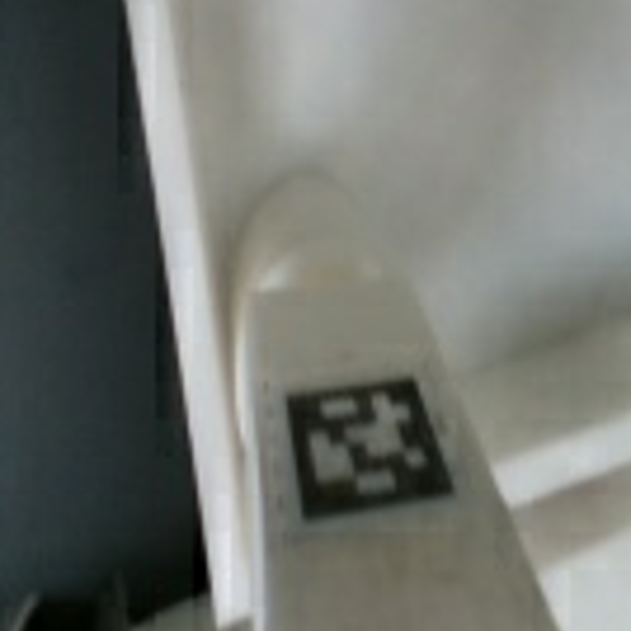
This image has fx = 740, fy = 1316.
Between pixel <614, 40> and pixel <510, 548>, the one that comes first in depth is pixel <510, 548>.
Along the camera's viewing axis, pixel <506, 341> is 18.0 centimetres out.
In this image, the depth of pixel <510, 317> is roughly 17.9 centimetres.
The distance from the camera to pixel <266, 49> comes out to 15.9 centimetres.
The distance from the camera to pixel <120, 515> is 18.2 centimetres.
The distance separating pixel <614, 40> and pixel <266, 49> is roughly 8.1 centimetres.
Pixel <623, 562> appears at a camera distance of 16.6 centimetres.
